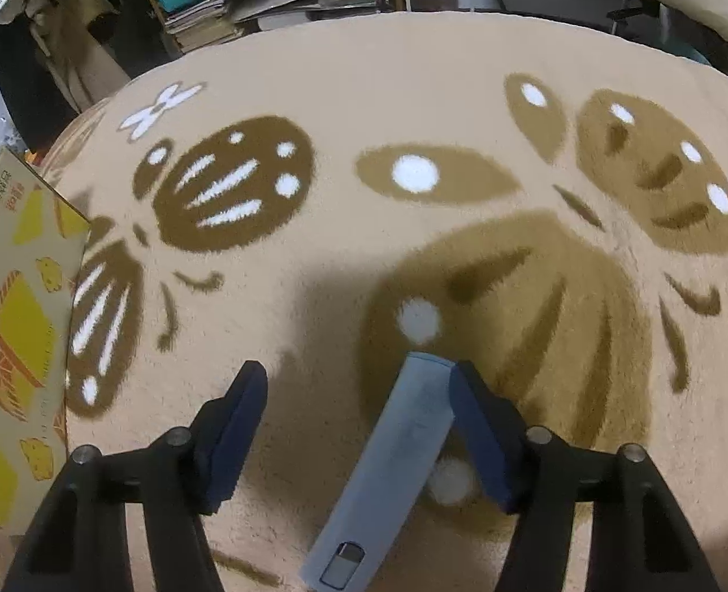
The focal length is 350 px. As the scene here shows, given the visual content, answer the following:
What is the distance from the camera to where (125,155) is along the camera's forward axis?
24.2cm

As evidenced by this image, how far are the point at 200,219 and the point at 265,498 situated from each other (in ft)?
0.54

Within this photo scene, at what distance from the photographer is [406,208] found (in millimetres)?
179

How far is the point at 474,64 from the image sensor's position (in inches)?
8.86

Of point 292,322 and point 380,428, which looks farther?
point 292,322

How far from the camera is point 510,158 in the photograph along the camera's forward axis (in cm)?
18.3

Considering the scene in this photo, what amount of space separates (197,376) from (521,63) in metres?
0.33

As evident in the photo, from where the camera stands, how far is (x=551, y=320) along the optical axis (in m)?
0.15

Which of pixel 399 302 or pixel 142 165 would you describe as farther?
pixel 142 165

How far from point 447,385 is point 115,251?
0.752 ft

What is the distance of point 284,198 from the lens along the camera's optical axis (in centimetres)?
19.4

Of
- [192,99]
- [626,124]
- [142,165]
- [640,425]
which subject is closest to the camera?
[640,425]

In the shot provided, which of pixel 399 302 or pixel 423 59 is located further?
pixel 423 59

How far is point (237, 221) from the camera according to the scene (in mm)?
193

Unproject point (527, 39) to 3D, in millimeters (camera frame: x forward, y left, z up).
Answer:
(240, -160, 243)

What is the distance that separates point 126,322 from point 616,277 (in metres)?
0.28

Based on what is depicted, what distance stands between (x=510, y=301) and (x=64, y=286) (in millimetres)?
287

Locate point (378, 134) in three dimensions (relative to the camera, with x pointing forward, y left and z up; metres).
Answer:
(0.202, -0.010, 0.101)

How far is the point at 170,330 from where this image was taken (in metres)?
0.17

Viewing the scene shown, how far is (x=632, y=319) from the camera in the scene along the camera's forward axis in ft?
0.45

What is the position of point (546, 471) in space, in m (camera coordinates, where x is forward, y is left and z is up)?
(0.063, -0.041, -0.040)

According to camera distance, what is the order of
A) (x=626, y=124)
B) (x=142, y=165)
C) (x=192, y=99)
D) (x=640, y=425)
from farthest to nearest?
(x=192, y=99) → (x=142, y=165) → (x=626, y=124) → (x=640, y=425)

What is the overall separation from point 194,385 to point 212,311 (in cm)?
4.1
